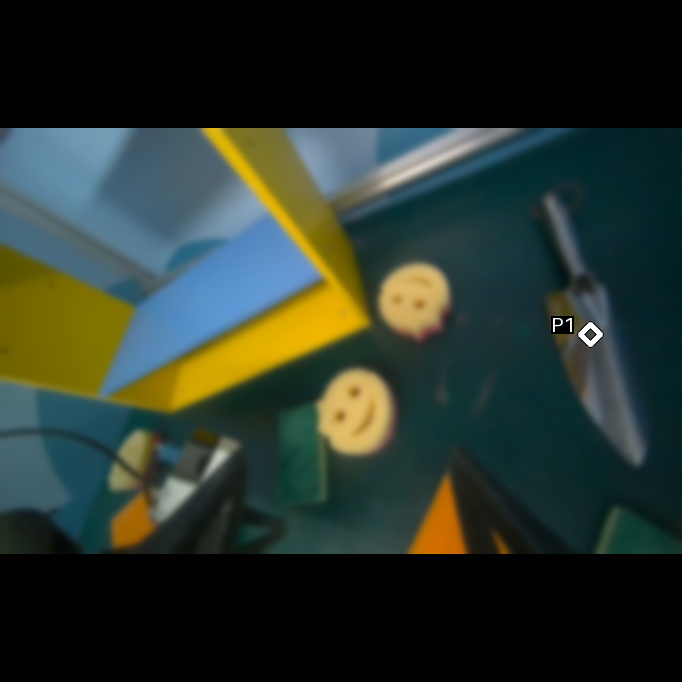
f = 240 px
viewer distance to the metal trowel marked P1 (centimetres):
24.9
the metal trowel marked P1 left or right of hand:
right
